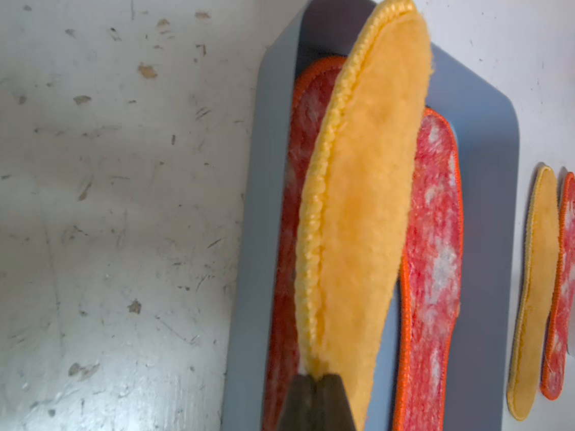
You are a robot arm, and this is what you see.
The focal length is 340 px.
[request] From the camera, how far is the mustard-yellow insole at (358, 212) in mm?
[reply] 107
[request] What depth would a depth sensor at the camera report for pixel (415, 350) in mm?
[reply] 193
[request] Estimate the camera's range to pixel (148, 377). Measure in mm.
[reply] 134
